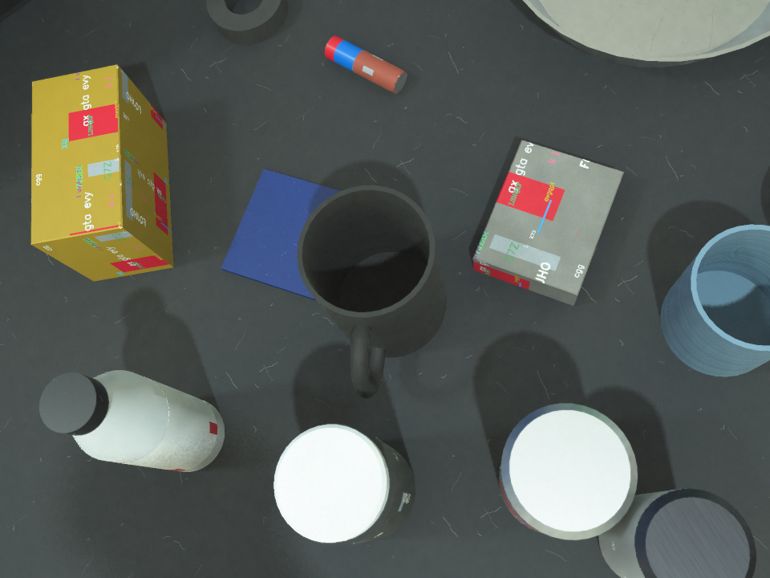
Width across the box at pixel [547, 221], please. roughly 2.8 inches
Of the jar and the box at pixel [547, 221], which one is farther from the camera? the box
